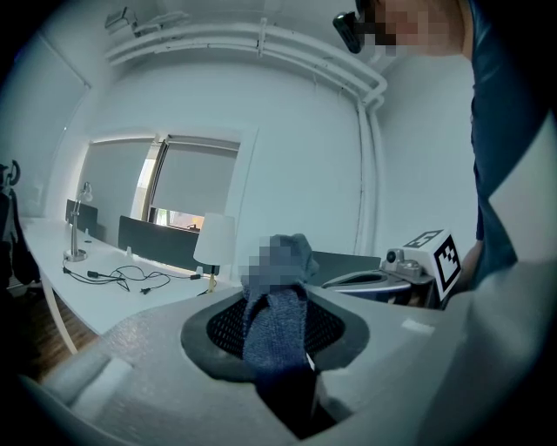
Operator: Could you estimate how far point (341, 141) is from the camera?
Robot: about 107 centimetres
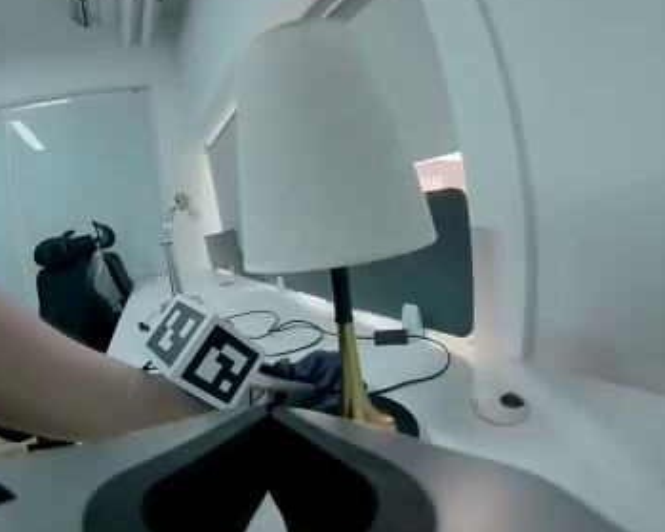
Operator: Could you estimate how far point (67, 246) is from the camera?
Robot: about 106 centimetres
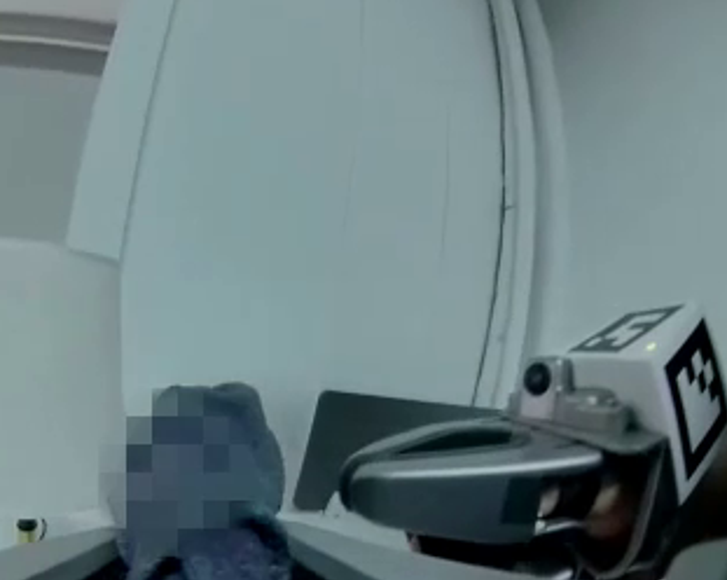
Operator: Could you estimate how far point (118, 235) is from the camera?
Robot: about 49 centimetres
